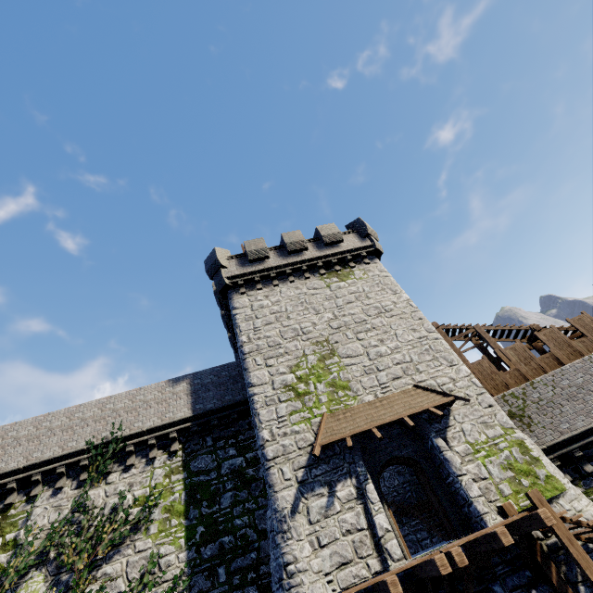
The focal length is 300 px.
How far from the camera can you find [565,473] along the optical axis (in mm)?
12305

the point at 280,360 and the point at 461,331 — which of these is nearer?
the point at 280,360

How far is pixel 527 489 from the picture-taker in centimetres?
1009

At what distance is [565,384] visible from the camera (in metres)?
13.9

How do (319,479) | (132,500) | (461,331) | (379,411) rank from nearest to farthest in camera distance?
(319,479), (379,411), (132,500), (461,331)

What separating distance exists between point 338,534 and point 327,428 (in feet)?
10.4

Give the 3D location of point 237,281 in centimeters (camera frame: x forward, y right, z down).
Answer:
(1769, -351, -91)

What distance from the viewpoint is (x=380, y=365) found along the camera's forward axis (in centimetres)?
1370

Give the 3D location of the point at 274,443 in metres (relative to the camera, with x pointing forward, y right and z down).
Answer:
(11.48, -0.84, 5.69)

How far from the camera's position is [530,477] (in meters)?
10.3

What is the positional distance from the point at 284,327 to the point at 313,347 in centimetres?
196

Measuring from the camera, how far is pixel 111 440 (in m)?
14.1

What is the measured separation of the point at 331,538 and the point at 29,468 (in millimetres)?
13976

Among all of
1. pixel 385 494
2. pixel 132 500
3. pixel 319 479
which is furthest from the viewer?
pixel 385 494

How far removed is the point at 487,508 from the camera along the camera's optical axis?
962 cm

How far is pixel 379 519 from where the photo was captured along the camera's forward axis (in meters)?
9.53

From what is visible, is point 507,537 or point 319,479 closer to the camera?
point 507,537

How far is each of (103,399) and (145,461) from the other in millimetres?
4302

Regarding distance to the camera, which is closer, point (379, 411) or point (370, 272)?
point (379, 411)

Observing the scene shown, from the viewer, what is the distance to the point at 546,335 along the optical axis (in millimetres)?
16125

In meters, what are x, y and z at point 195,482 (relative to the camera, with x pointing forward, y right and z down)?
(13.30, -4.51, 8.33)

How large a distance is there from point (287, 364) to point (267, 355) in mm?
1138

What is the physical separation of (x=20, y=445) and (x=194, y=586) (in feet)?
35.0
